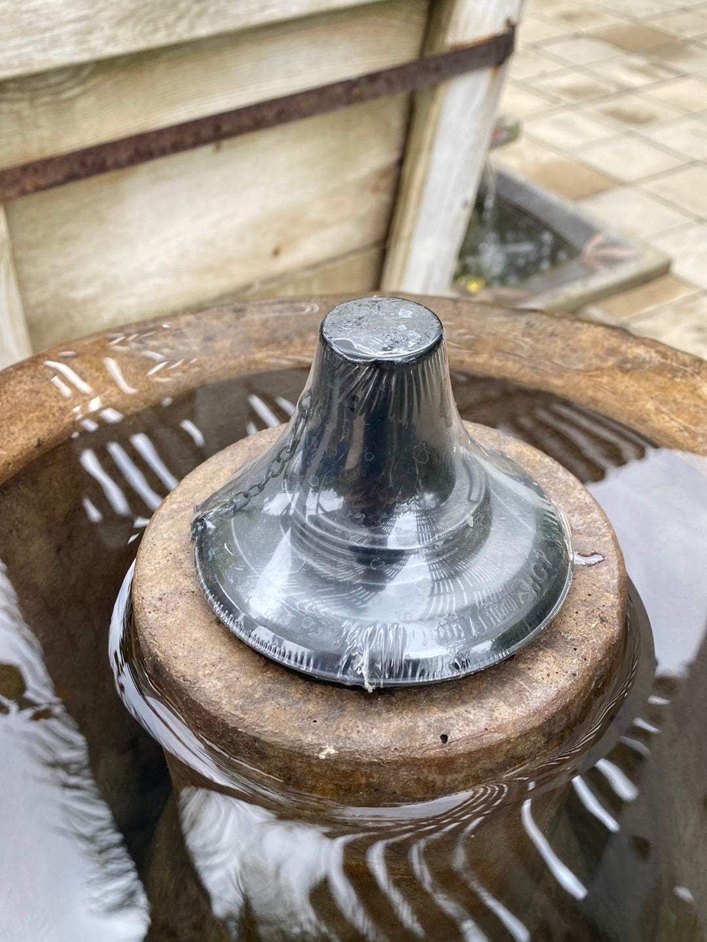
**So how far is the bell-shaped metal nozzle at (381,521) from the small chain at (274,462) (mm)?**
That's roughly 58 millimeters.

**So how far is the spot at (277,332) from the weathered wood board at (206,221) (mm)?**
That's roughly 286 millimeters.

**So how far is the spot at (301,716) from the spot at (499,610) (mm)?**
That's roughly 90 millimeters.

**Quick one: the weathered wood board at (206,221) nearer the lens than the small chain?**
No.

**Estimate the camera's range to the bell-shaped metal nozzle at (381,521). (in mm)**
Looks like 577 millimeters.

